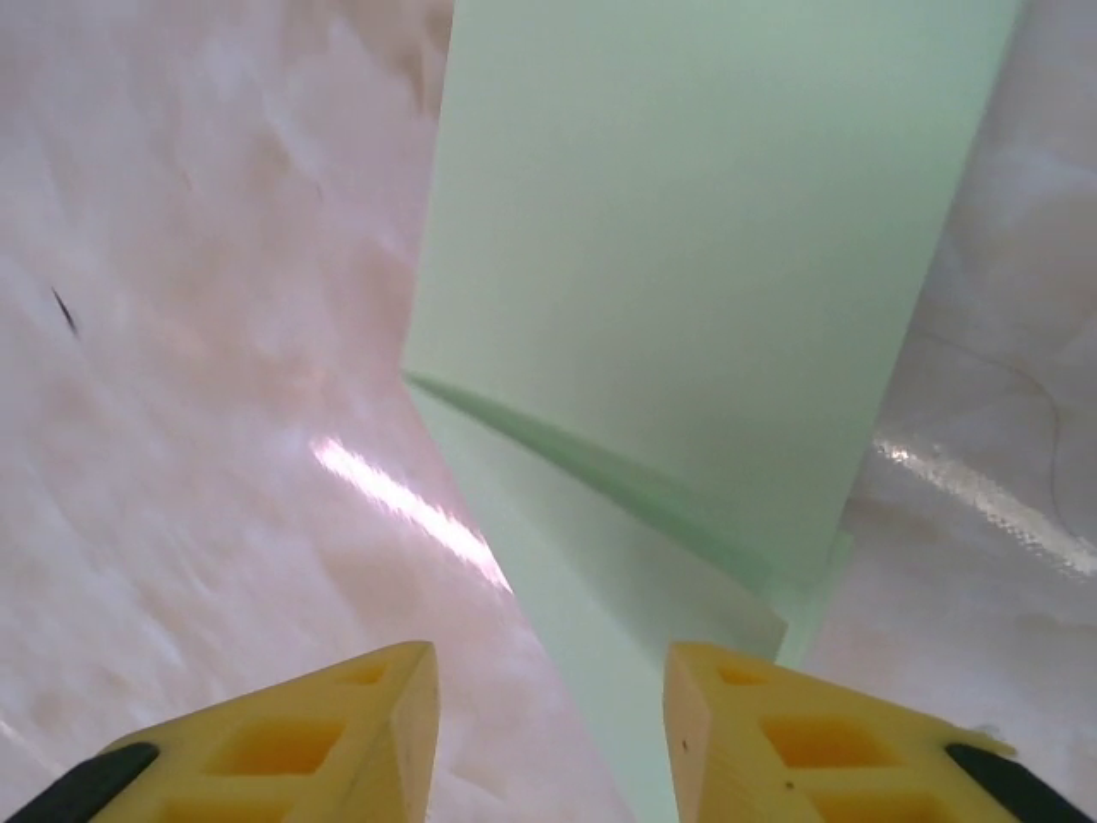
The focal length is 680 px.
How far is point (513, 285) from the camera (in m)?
0.138
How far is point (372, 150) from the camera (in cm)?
14.2
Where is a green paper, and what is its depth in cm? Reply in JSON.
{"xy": [691, 198], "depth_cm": 12.7}
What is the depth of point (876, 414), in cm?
12.4
